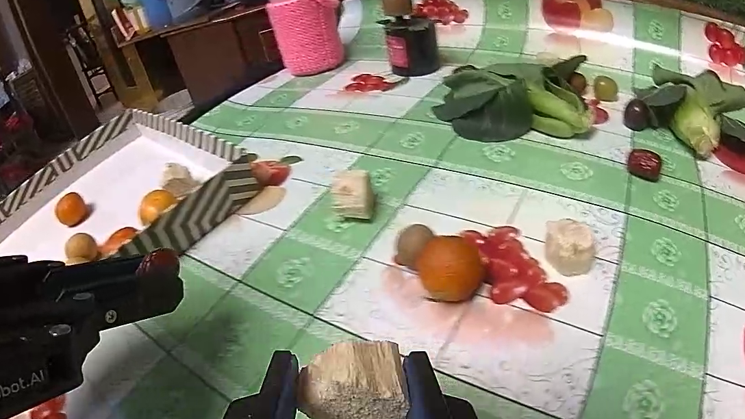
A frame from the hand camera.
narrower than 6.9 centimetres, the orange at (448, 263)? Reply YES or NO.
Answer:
YES
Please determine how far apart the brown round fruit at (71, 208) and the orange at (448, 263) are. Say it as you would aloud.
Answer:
Thirty-two centimetres
